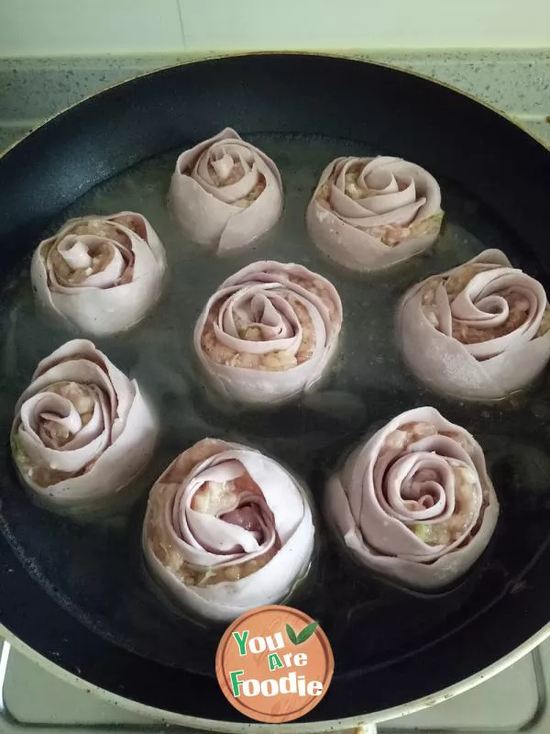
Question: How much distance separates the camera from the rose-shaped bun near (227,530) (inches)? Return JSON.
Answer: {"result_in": 15.8}

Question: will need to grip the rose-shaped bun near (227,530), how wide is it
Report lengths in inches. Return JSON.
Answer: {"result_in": 2.5}

